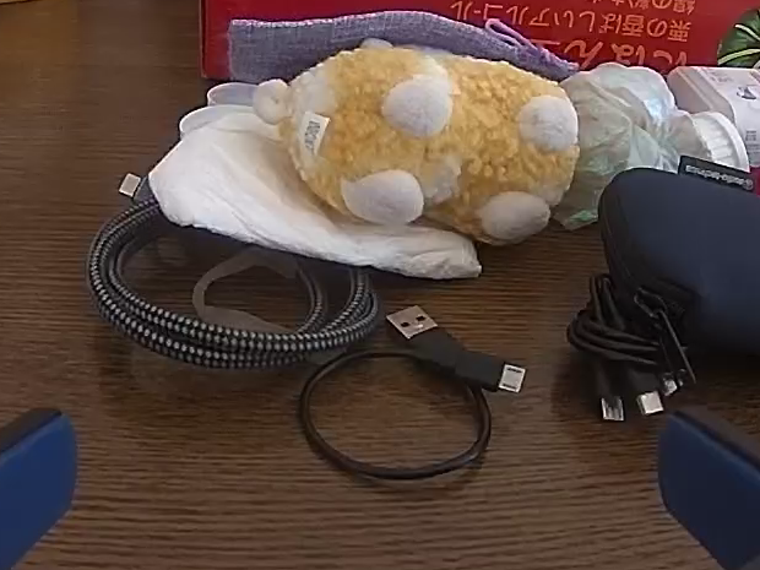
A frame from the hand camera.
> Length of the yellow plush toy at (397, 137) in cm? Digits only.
10.6
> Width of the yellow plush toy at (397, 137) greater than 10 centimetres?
No
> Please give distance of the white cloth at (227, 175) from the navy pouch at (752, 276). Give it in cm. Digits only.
15.8
